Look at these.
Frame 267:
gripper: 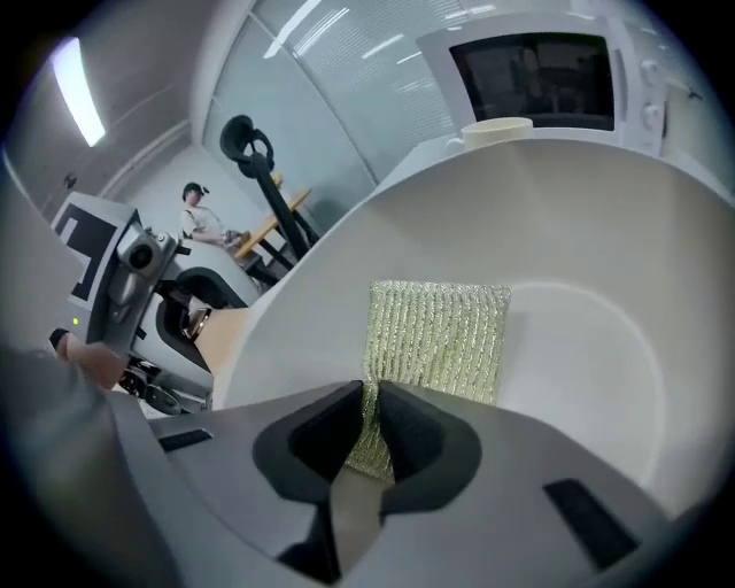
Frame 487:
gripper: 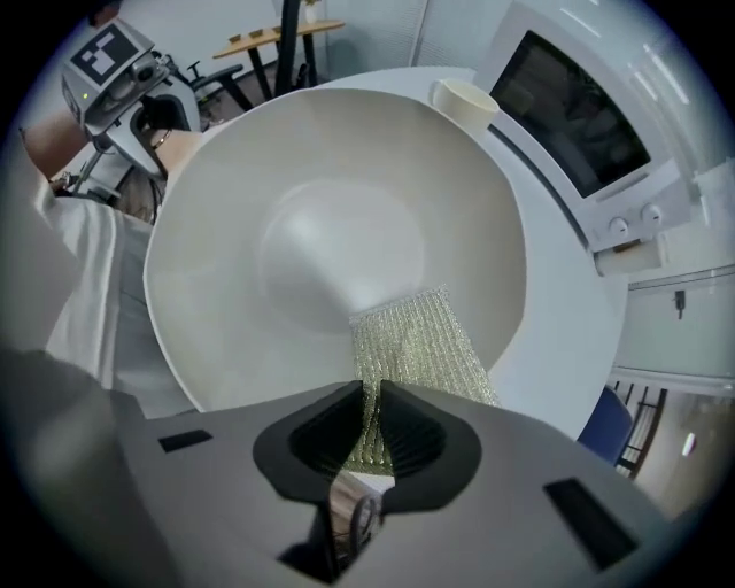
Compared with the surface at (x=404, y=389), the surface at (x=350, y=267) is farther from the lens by 3.6in.
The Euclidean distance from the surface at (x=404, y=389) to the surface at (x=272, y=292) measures 6.4in.
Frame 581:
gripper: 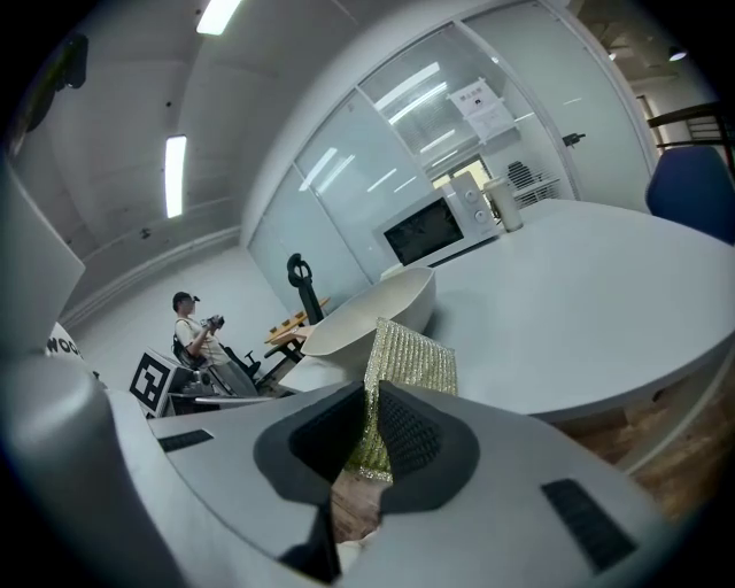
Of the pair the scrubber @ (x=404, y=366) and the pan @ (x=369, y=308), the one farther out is the pan.
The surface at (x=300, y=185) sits 72.2in from the camera.
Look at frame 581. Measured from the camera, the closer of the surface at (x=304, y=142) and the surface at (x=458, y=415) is the surface at (x=458, y=415).
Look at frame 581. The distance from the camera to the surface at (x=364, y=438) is 3.9in.
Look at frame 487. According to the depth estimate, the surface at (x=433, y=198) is 6.6in from the camera.
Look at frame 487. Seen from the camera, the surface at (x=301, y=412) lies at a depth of 2.5in.
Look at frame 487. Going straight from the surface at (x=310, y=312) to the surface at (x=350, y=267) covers 2.5in.
